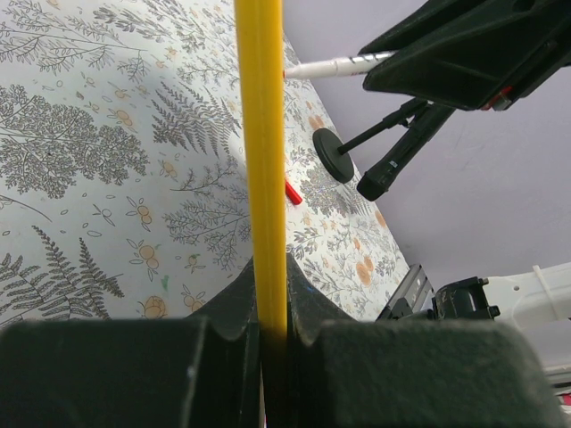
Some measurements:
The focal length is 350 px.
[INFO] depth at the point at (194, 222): 32.3 cm
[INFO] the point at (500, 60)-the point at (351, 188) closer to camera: The point at (500, 60)
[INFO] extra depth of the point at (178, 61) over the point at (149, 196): 12.4 cm
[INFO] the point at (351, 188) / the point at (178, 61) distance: 39.3 cm
